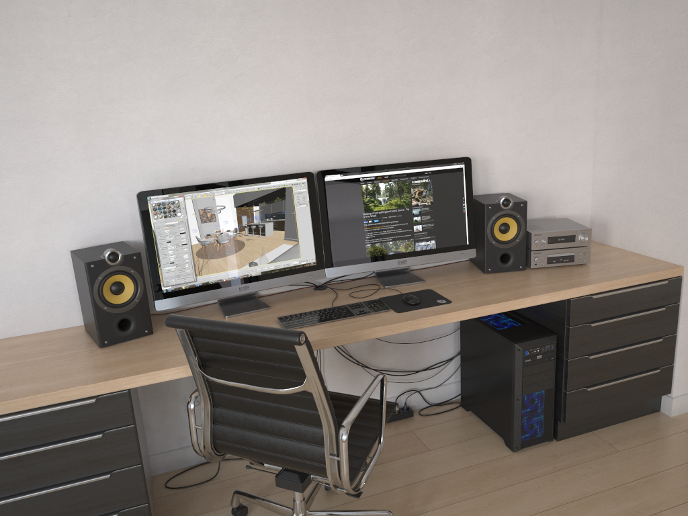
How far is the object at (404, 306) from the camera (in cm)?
246.3
